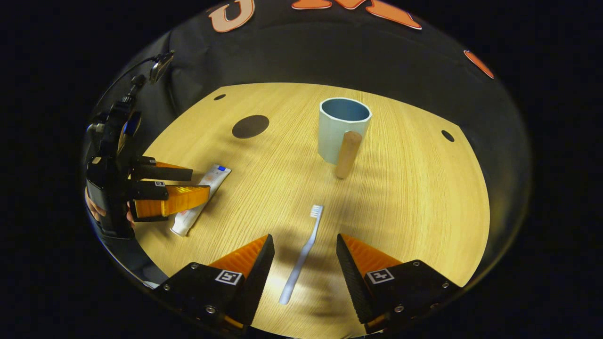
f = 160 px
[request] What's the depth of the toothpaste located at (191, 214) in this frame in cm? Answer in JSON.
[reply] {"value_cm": 21.3}
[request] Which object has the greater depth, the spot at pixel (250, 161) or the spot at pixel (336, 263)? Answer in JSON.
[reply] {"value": "spot at pixel (250, 161)"}
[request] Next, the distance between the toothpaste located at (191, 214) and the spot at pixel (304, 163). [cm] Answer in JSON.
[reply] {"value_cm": 24.2}
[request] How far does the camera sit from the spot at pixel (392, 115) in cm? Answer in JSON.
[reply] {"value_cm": 36.3}
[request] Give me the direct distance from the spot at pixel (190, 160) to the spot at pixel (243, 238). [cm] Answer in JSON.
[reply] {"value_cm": 27.1}
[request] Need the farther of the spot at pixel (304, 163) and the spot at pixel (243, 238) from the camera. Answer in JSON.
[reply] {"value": "spot at pixel (304, 163)"}
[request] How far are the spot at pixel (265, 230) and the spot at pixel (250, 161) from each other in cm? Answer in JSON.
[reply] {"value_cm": 15.6}
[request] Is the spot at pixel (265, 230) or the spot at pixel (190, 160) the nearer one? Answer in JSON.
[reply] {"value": "spot at pixel (265, 230)"}
